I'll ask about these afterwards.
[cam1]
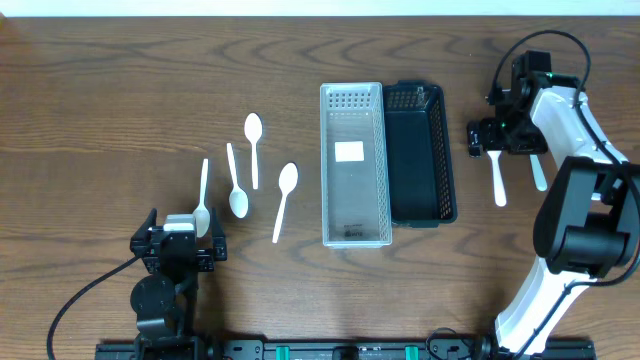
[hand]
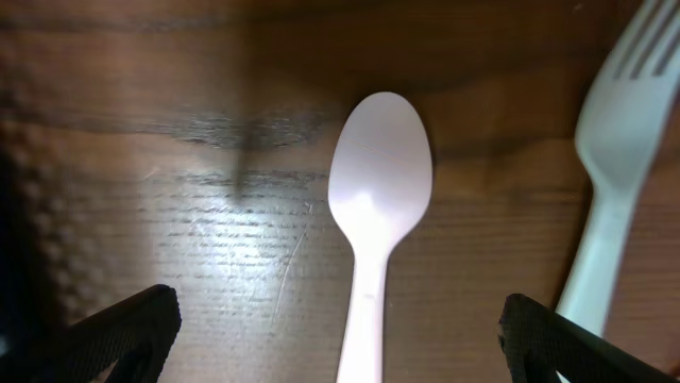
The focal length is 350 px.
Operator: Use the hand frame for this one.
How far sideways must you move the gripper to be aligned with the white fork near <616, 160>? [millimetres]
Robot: right 95 millimeters
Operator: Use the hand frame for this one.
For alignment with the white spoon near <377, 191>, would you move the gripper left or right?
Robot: right
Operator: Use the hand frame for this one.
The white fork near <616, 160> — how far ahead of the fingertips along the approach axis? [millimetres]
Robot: 38 millimeters
